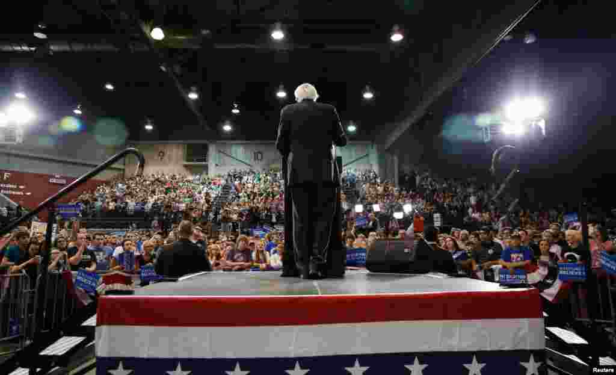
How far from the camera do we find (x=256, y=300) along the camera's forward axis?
66.1 inches

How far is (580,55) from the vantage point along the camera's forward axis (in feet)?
30.2

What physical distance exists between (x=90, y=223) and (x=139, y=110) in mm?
8686

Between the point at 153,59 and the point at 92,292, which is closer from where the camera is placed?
the point at 92,292

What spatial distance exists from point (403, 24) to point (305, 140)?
10146 mm

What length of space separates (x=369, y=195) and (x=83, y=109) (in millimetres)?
15251

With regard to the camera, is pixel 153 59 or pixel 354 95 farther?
pixel 354 95

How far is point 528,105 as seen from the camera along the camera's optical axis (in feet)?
35.6

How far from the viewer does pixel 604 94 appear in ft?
33.2

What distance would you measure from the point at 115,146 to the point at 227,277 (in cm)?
2447

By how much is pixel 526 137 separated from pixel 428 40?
14.5 ft

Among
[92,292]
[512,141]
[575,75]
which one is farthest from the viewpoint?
[512,141]

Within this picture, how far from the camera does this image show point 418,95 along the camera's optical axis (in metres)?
14.2

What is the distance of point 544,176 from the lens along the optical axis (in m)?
13.1

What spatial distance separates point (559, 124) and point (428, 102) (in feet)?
13.4

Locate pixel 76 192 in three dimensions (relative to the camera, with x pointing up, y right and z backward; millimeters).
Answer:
(-325, -13874, -22047)

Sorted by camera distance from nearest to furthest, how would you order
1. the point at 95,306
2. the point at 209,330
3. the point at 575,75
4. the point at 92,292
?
1. the point at 209,330
2. the point at 95,306
3. the point at 92,292
4. the point at 575,75

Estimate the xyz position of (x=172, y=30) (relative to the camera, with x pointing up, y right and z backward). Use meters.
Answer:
(5.09, -4.38, -11.92)

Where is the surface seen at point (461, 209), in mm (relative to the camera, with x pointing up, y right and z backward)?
(-785, 5548, -13320)

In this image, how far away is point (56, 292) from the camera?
479 centimetres

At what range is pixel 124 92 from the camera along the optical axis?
1803cm

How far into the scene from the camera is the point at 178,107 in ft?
67.4
